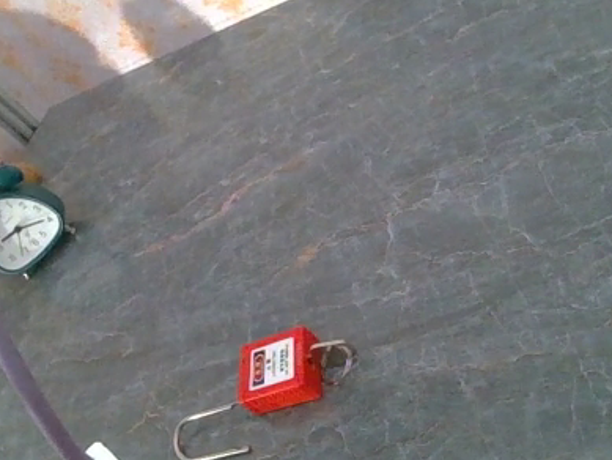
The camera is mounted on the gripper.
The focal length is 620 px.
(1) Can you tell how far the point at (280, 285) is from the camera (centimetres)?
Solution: around 41.0 cm
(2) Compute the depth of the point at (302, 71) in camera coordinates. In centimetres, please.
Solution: around 56.0 cm
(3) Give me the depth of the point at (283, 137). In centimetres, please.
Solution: around 51.3 cm
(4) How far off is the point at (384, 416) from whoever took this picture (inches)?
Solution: around 12.3 in
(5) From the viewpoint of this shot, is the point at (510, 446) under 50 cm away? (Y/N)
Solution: Y
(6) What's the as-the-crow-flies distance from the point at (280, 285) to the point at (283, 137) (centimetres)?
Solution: around 15.3 cm
